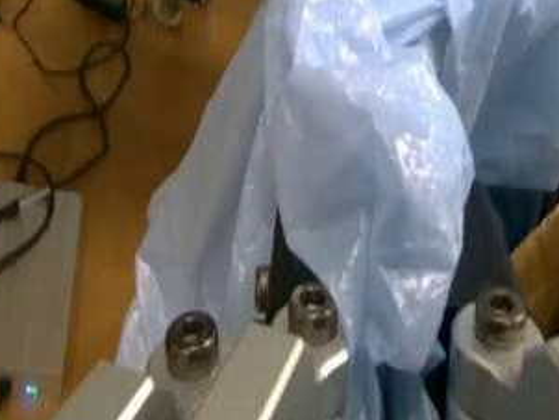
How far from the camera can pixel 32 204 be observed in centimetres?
98.0

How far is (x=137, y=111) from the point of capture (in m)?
1.211

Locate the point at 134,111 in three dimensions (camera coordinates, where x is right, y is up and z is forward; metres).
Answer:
(-0.285, 0.148, 1.206)

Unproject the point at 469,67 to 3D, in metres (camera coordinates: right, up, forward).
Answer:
(0.037, 0.021, 0.113)

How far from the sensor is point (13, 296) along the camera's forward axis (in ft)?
2.959

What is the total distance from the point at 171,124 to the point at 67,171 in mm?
224

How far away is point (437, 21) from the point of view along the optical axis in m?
0.104

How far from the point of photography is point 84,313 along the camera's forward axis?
0.973 meters

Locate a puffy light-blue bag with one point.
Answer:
(421, 67)

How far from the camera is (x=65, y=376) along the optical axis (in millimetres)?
913

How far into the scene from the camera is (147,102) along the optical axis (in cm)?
123.4

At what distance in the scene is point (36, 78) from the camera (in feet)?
3.803
